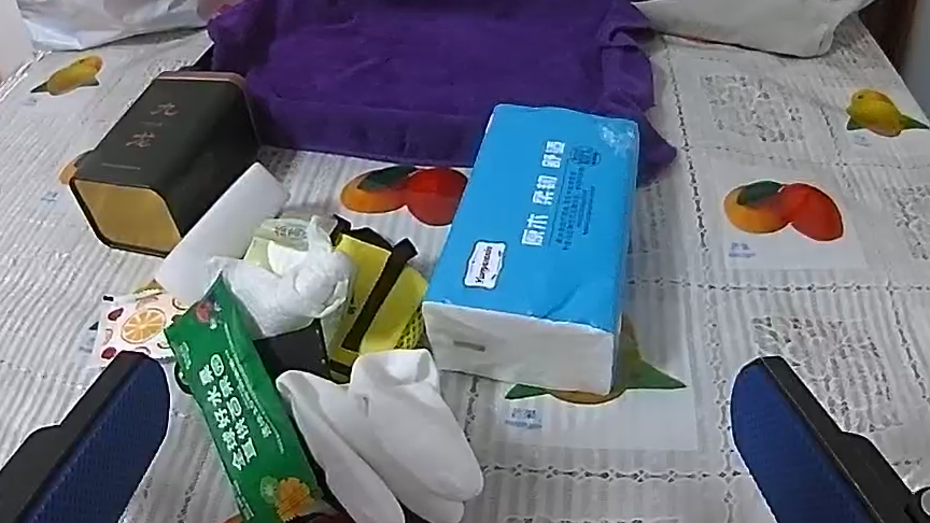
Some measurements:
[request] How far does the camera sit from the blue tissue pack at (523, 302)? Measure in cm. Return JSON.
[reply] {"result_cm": 28.5}
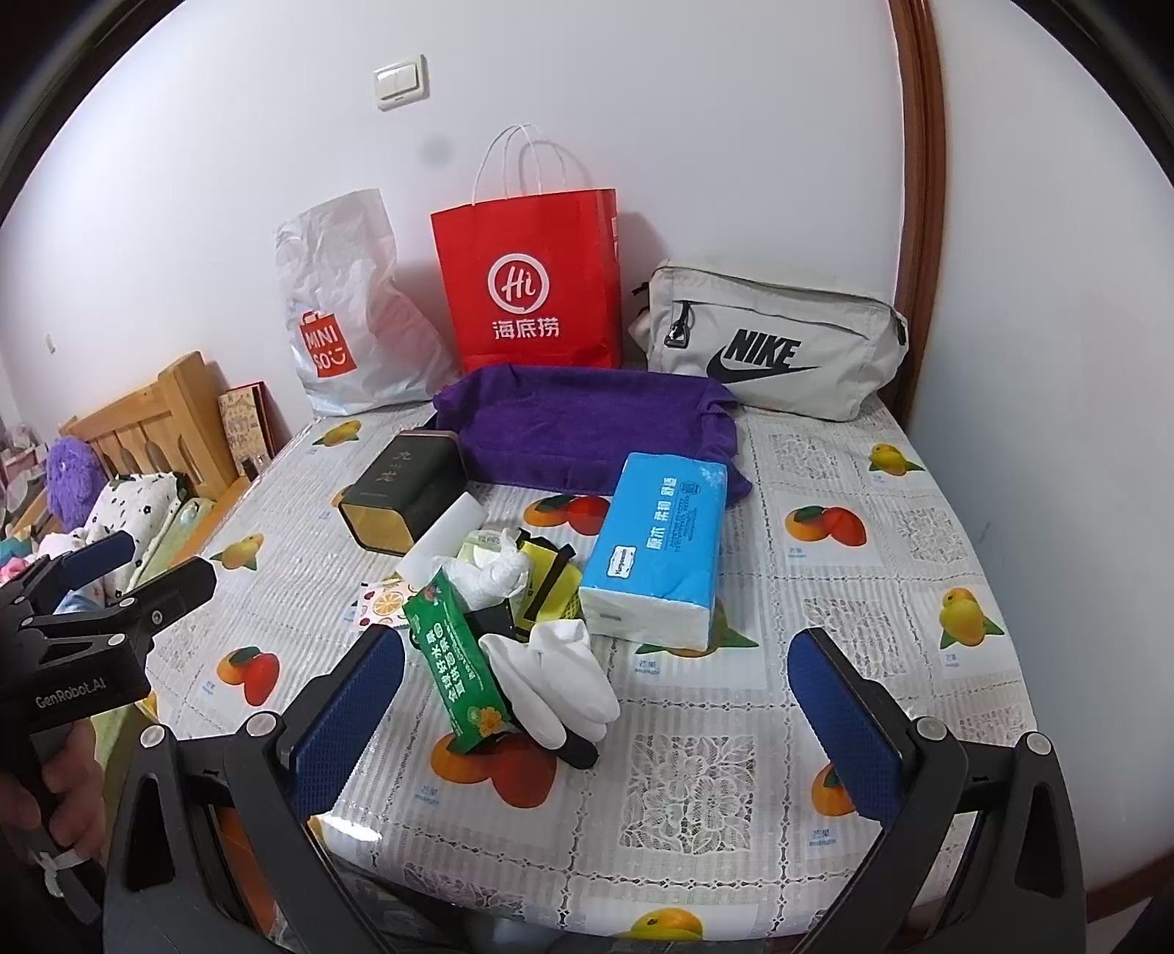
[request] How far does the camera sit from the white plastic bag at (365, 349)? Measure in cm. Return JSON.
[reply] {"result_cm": 53.2}
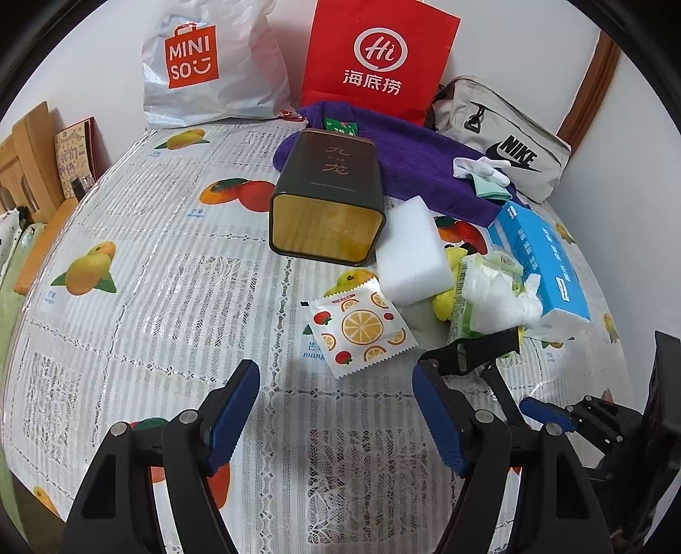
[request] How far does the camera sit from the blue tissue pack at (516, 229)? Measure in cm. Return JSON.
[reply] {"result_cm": 23.7}
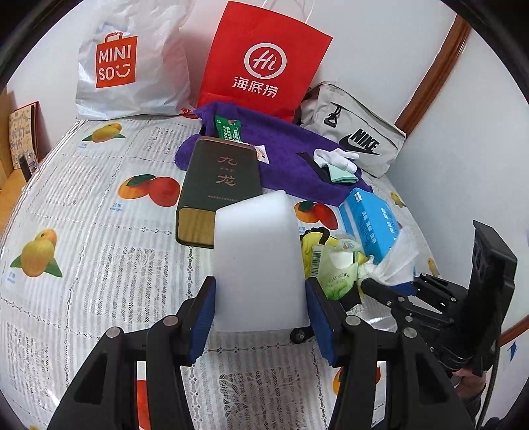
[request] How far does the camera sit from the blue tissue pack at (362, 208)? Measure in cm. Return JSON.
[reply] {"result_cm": 28.3}
